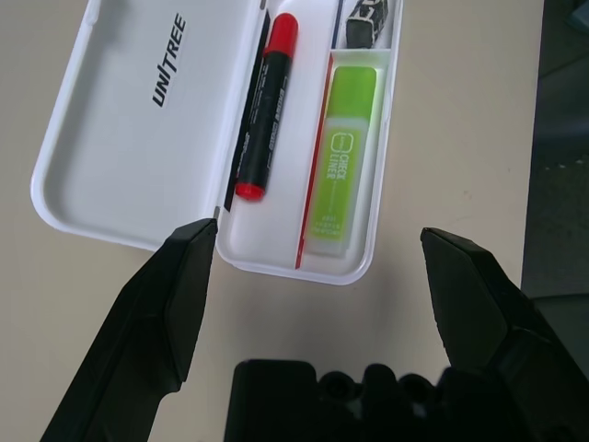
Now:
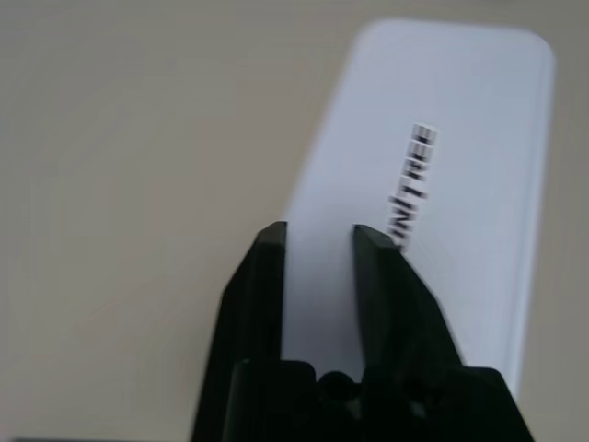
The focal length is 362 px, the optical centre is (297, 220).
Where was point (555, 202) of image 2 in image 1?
[406, 89]
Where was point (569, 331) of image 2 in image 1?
[415, 170]
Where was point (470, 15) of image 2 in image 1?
out of view
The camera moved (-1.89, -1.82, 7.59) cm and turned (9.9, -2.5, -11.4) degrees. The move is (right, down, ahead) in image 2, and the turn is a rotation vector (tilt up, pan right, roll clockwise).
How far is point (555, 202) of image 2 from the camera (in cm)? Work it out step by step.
Match in image 1: (406, 89)
Lens distortion: small
Corrected for the turn = (406, 89) rotated by (-9.9, 2.5, 11.4) degrees = (436, 179)
Shift in x = 436 − 555 = -119 px
Pixels from centre = 436 − 297 = 139 px
Depth = (focal length × move right − pixels from centre × move ahead) ÷ shift = (362 × (-1.89) − 139 × 7.59) ÷ (-119) = (-684.18 − 1055.01) ÷ (-119) = -1739.19 ÷ (-119) = 14.6 cm
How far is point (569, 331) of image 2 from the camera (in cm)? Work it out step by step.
Match in image 1: (415, 170)
Lens distortion: small
Corrected for the turn = (415, 170) rotated by (-9.9, 2.5, 11.4) degrees = (434, 258)
Shift in x = 434 − 569 = -135 px
Pixels from centre = 434 − 297 = 137 px
Depth = (focal length × move right − pixels from centre × move ahead) ÷ shift = (362 × (-1.89) − 137 × 7.59) ÷ (-135) = (-684.18 − 1039.83) ÷ (-135) = -1724.01 ÷ (-135) = 12.8 cm
